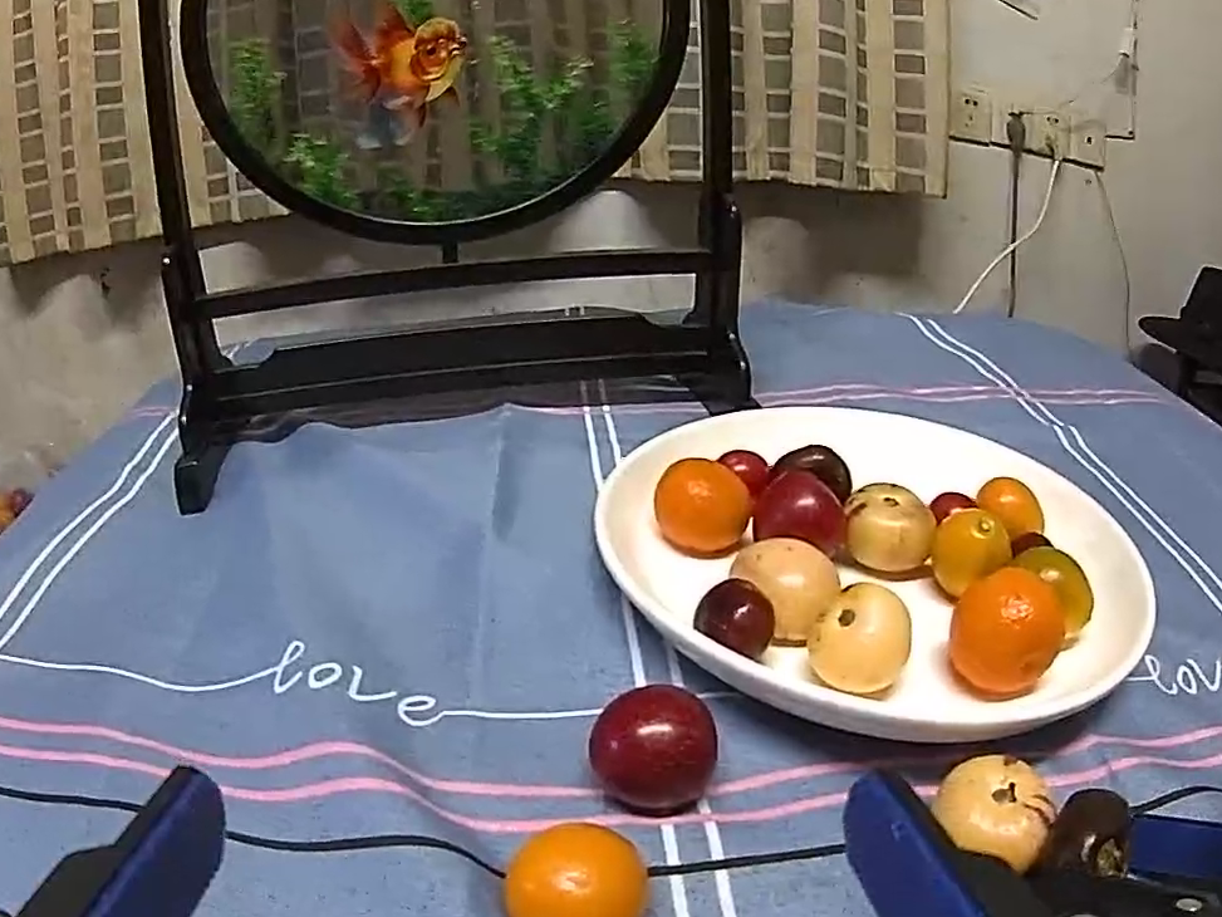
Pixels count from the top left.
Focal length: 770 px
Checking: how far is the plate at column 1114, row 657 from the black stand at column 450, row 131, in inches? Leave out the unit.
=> 17.1
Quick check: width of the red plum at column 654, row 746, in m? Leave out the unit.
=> 0.039
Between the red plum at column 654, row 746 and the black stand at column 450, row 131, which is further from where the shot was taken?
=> black stand
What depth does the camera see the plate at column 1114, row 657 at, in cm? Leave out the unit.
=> 23.2
